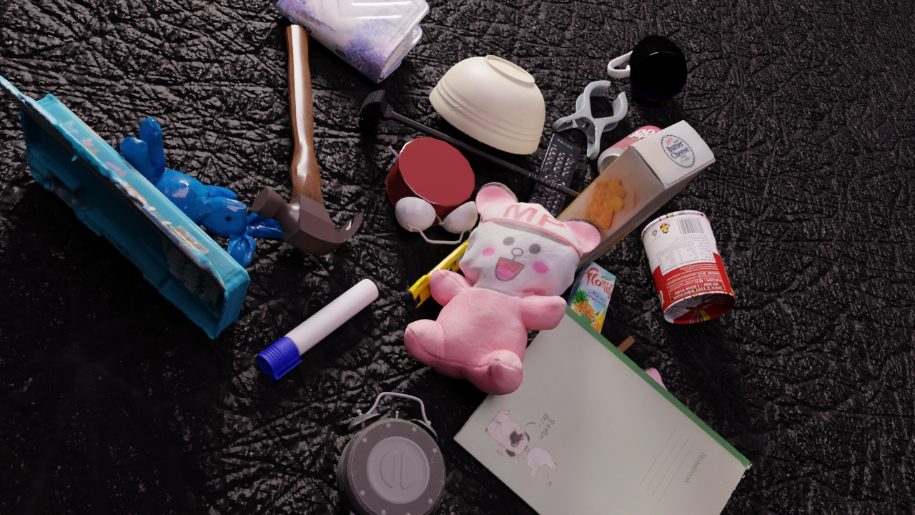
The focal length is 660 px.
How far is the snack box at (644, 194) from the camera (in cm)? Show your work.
Edges: (578, 266), (713, 153)
Real span ≈ 19.5 cm
Apparent span = √((713 - 578)² + (266 - 153)²) = 176 px
Distance = focal length × real span / apparent span = 660 × 19.5 / 176 = 73.1 cm
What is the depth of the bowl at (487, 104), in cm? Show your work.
Edges: (432, 89), (539, 143)
Real span ≈ 14.8 cm
Apparent span = √((539 - 432)² + (143 - 89)²) = 120 px
Distance = focal length × real span / apparent span = 660 × 14.8 / 120 = 81.4 cm
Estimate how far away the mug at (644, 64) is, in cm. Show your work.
Edges: (613, 77), (669, 39)
Real span ≈ 10.8 cm
Apparent span = √((669 - 613)² + (77 - 39)²) = 68 px
Distance = focal length × real span / apparent span = 660 × 10.8 / 68 = 104.8 cm
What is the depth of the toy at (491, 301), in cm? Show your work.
Edges: (542, 205), (455, 378)
Real span ≈ 19.4 cm
Apparent span = √((542 - 455)² + (378 - 205)²) = 194 px
Distance = focal length × real span / apparent span = 660 × 19.4 / 194 = 66.0 cm
